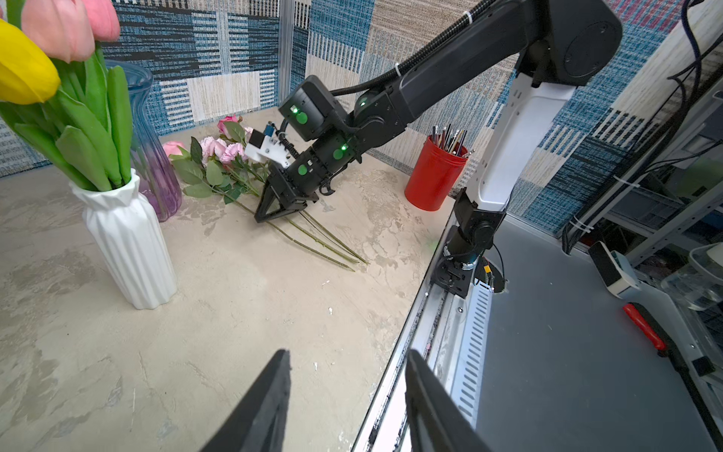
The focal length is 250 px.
width of the red pencil cup: 0.102 m
the red pencil cup estimated length: 0.148 m
the red pencil cup/the white vase farther from lens: The red pencil cup
